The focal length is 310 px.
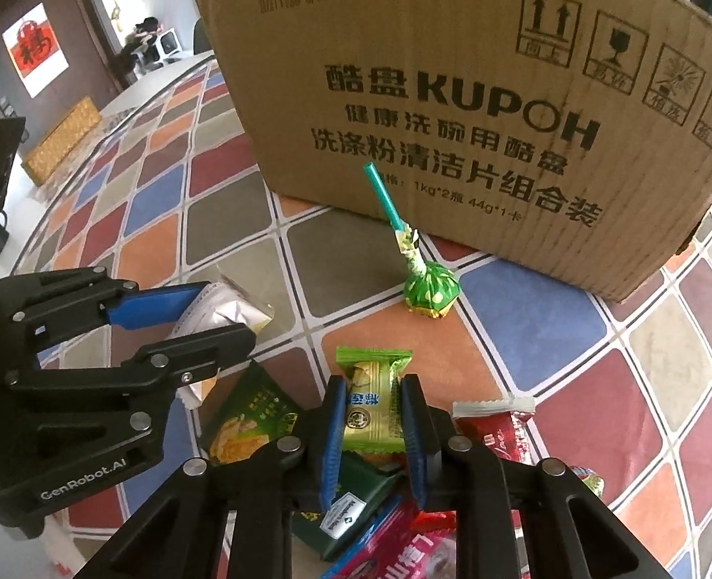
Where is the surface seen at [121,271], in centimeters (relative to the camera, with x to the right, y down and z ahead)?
(-19.4, -1.6, 20.6)

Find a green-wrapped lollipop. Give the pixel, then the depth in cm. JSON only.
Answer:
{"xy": [427, 290], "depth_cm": 13.2}

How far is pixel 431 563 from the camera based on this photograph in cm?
8.3

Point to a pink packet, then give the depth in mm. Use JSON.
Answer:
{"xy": [394, 565], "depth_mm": 84}

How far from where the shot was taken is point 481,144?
0.102 m

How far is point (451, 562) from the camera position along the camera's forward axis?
83 mm

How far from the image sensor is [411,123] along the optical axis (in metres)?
0.110

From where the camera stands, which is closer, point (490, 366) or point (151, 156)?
point (490, 366)

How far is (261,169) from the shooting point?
0.184 m

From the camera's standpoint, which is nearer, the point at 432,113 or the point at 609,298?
the point at 432,113

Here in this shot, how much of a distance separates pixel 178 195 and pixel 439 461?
0.276 metres

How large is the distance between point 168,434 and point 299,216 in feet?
0.504

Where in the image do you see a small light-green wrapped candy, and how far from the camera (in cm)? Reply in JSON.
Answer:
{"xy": [371, 402], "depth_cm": 11.0}

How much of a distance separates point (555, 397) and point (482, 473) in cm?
8.4

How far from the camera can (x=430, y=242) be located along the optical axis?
0.559 feet

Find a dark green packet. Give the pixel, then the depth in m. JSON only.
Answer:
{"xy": [246, 417], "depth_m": 0.128}

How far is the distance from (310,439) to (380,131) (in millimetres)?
118

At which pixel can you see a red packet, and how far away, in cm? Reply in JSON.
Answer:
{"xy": [501, 428], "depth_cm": 10.2}

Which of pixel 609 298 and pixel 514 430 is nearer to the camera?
pixel 514 430

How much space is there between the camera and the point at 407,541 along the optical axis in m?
0.090

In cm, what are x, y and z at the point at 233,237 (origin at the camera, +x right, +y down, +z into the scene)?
(-8.2, -3.5, 19.7)

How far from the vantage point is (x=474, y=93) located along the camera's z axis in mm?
85
